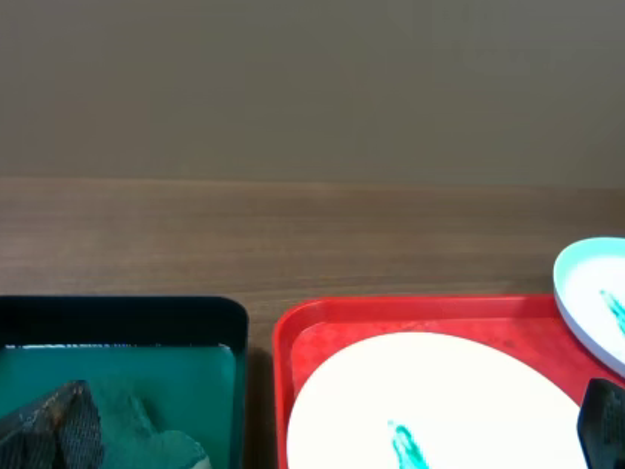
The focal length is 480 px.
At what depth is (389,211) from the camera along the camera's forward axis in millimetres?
572

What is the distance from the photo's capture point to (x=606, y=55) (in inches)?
23.13

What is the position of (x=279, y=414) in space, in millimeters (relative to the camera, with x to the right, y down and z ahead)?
(-19, 108, 289)

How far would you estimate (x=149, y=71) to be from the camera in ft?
1.744

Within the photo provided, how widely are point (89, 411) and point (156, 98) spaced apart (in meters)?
0.504

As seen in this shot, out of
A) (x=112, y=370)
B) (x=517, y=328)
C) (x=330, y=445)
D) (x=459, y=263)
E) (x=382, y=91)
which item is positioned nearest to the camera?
(x=330, y=445)

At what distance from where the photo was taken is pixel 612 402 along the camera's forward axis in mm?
81

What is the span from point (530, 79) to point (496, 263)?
265 millimetres

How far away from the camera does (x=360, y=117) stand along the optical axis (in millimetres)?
587

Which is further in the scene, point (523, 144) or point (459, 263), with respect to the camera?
point (523, 144)

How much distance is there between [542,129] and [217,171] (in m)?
0.430

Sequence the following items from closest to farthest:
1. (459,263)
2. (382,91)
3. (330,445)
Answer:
(330,445), (459,263), (382,91)

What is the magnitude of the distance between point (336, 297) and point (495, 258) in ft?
0.611

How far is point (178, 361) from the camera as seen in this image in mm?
336

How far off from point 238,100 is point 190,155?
88 millimetres

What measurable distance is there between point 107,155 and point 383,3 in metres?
0.357

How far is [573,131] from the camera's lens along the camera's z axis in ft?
2.081

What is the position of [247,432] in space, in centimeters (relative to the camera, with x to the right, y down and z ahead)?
(-3.9, 12.0, 29.3)

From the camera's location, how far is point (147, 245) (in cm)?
47.3

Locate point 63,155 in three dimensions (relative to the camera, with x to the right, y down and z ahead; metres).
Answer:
(-0.284, -0.091, 0.565)

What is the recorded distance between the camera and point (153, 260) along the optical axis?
17.71 inches

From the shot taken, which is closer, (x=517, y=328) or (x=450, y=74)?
(x=517, y=328)

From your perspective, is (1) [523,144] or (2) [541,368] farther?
(1) [523,144]
